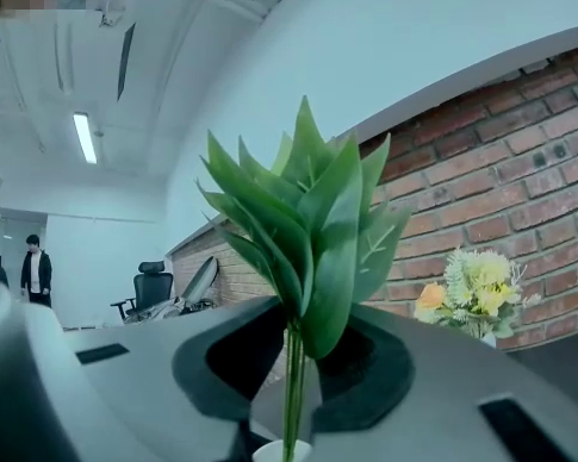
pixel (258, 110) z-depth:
0.760m.
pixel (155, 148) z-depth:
2.341m.
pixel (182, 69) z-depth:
1.295m.
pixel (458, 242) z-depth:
0.348m.
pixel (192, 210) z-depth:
1.538m.
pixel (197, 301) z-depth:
1.172m.
